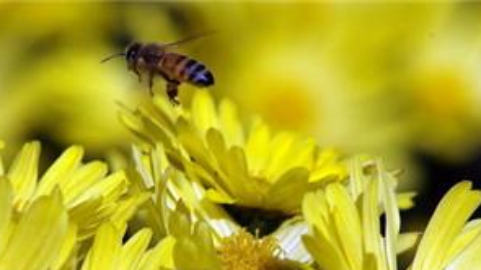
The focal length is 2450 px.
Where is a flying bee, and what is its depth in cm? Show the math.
Position in the image: (165, 65)
Edges: (103, 59), (212, 78)
Apparent span = √((212 - 103)² + (78 - 59)²) = 111 px
Actual span ≈ 2.0 cm
Distance from the camera = focal length · actual span / apparent span = 2450 · 2.0 / 111 = 44.1 cm
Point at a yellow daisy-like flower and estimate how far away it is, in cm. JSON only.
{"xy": [28, 186], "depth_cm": 36.9}
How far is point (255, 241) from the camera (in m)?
0.365
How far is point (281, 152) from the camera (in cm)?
39.0
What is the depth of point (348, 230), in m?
0.346
